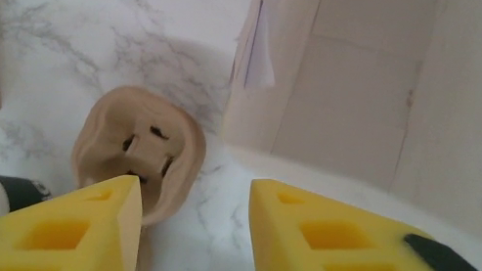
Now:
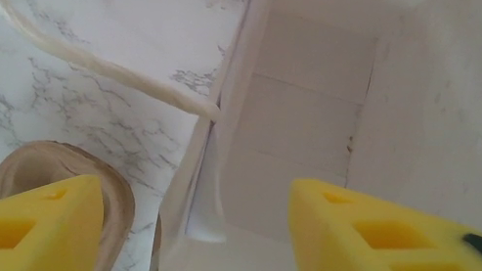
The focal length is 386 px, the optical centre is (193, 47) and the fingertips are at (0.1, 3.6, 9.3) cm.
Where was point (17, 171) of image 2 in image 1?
[107, 112]
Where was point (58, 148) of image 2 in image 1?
[140, 91]
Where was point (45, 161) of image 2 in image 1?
[130, 103]
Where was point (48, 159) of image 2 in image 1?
[133, 101]
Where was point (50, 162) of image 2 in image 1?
[134, 103]
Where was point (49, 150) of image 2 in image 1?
[133, 93]
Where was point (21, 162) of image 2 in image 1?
[111, 104]
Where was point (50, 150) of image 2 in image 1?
[134, 93]
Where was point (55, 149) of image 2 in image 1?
[138, 92]
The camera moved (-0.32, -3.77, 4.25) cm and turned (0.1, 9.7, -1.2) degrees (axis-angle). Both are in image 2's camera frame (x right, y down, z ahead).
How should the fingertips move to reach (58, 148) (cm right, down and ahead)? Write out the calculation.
In image 1: (140, 91)
Lens distortion: small
Corrected for the turn = (140, 91) rotated by (-0.1, -9.7, 1.2) degrees = (70, 92)
Shift in y = 92 - 148 = -56 px
Pixels from centre = 92 - 47 = 45 px
Depth = (focal length * move down - pixels from centre * move ahead) / shift = (386 * (-3.77) - 45 * 4.25) / (-56) = (-1455.22 - 191.25) / (-56) = -1646.47 / (-56) = 29.4 cm
Right of the camera = (x - centre x) * depth / focal length = (58 - 193) * 29.4 / 386 = -10.3 cm
Down from the camera = (y - centre y) * depth / focal length = (148 - 47) * 29.4 / 386 = 7.7 cm
Offset = (right, down, depth) - fingertips = (-10.3, 7.7, 29.4) - (0.1, 3.6, 9.3) = (-10.4, 4.1, 20.1) cm
If I closed now, would that point be between the fingertips? no
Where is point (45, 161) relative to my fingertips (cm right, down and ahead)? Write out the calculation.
In image 1: (130, 103)
Lens distortion: small
Corrected for the turn = (130, 103) rotated by (-0.1, -9.7, 1.2) degrees = (59, 104)
Shift in y = 104 - 161 = -57 px
Pixels from centre = 104 - 47 = 57 px
Depth = (focal length * move down - pixels from centre * move ahead) / shift = (386 * (-3.77) - 57 * 4.25) / (-57) = (-1455.22 - 242.25) / (-57) = -1697.47 / (-57) = 29.8 cm
Right of the camera = (x - centre x) * depth / focal length = (45 - 193) * 29.8 / 386 = -11.4 cm
Down from the camera = (y - centre y) * depth / focal length = (161 - 47) * 29.8 / 386 = 8.8 cm
Offset = (right, down, depth) - fingertips = (-11.4, 8.8, 29.8) - (0.1, 3.6, 9.3) = (-11.5, 5.2, 20.5) cm
If I closed now, would that point be between the fingertips? no
